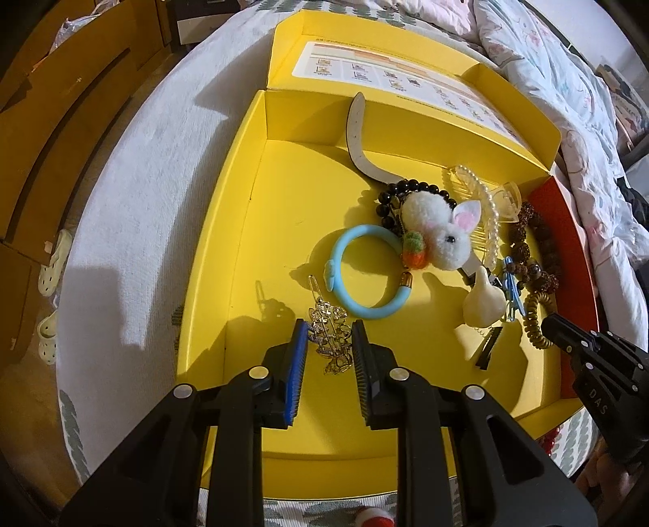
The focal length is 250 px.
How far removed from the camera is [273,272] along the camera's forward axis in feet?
0.527

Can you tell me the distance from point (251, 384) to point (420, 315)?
0.415 feet

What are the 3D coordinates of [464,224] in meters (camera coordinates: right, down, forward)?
(0.089, -0.025, 0.143)

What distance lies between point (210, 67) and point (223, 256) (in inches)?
11.24

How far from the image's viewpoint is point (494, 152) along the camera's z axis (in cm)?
19.2

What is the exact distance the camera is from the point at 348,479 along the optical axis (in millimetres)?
94

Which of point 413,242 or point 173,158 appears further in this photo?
point 173,158

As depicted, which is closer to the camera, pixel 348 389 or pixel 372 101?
pixel 348 389

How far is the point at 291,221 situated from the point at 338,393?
0.390ft

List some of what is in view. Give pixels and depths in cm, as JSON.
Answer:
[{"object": "white bed cover", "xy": [133, 195], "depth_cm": 16.2}]

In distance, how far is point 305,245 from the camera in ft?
0.558

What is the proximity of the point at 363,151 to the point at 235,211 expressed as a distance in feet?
0.431

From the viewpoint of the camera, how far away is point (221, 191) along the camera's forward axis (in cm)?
11.8

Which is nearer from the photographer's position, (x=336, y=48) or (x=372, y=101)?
(x=372, y=101)

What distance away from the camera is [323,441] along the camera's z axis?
125 mm

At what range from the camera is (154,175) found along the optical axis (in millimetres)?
167

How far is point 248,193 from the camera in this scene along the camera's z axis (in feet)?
0.568

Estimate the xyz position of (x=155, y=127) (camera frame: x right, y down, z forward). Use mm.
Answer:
(-182, -146, 192)
